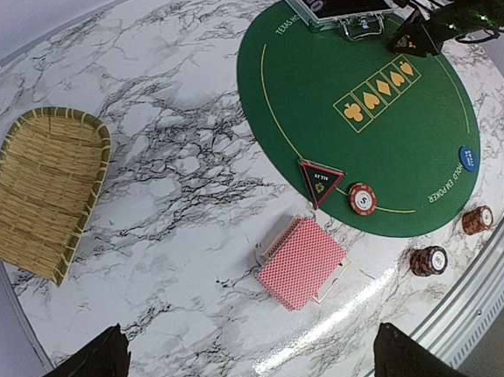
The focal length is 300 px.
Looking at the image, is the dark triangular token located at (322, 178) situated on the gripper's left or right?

right

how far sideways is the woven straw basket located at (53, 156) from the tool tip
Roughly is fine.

left: 26 centimeters

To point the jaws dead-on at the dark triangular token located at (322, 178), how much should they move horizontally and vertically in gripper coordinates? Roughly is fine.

right: 10 centimeters; down: 5 centimeters

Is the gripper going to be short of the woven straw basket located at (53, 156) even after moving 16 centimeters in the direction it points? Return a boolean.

true

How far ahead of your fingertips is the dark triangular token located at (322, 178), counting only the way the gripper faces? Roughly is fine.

29 centimeters

